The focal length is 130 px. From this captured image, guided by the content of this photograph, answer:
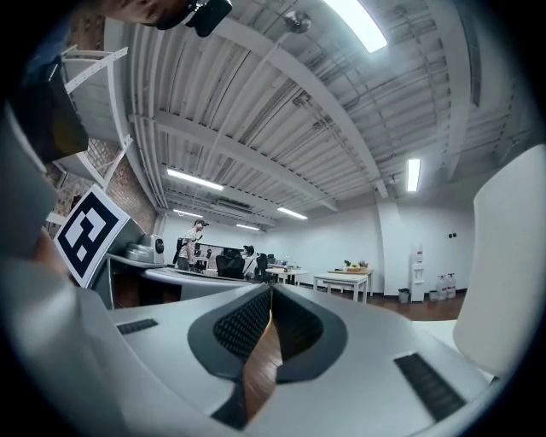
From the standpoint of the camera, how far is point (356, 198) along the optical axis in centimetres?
345.1

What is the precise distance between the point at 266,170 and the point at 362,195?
115.12 inches

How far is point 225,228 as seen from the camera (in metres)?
4.79

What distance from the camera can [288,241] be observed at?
5114mm

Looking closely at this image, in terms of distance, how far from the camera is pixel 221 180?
10.515 ft

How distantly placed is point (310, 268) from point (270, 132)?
4.06 m

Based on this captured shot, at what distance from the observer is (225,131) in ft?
5.99

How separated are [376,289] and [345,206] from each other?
250.7 centimetres

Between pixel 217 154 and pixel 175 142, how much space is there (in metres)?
0.87

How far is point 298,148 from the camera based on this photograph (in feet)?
6.89

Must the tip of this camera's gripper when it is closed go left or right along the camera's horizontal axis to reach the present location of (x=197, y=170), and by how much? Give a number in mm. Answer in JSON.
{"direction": "left", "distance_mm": 1805}

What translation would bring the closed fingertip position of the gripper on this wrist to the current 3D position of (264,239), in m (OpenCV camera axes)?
(-0.334, 0.978, 5.763)

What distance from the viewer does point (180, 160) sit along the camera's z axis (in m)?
2.44

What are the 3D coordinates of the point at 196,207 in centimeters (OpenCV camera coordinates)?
(-275.8, -33.8, 430.4)

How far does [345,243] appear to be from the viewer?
3.44 meters

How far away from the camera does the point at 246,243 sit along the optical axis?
16.849ft

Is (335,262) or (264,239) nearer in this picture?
(335,262)

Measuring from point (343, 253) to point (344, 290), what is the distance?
1075 millimetres

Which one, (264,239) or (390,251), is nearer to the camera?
(390,251)

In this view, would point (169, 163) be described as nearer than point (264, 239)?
Yes

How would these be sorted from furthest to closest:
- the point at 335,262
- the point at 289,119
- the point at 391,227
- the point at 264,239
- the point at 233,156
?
the point at 264,239 > the point at 335,262 > the point at 391,227 > the point at 233,156 > the point at 289,119

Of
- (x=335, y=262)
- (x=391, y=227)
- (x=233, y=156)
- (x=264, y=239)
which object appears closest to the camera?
(x=233, y=156)

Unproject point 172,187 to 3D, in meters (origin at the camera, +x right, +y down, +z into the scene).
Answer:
(-3.157, -0.945, 3.444)

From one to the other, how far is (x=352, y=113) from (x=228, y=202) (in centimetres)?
401.9

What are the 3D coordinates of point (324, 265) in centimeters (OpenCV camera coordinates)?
(164.9, 151.2, 376.1)

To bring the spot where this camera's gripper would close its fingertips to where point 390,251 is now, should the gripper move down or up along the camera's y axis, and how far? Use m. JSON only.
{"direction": "down", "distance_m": 0.756}

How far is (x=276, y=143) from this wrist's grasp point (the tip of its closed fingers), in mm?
2354
